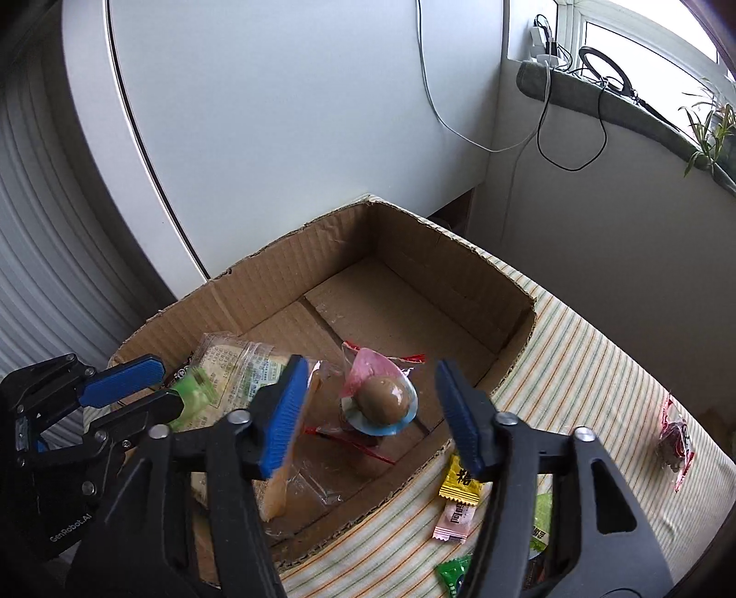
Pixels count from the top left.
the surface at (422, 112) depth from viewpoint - 35.1 cm.
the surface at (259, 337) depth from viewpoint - 21.7 cm.
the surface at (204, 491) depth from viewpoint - 10.5 cm.
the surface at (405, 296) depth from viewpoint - 23.7 cm.
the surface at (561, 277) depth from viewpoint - 56.2 cm.
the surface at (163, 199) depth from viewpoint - 19.1 cm.
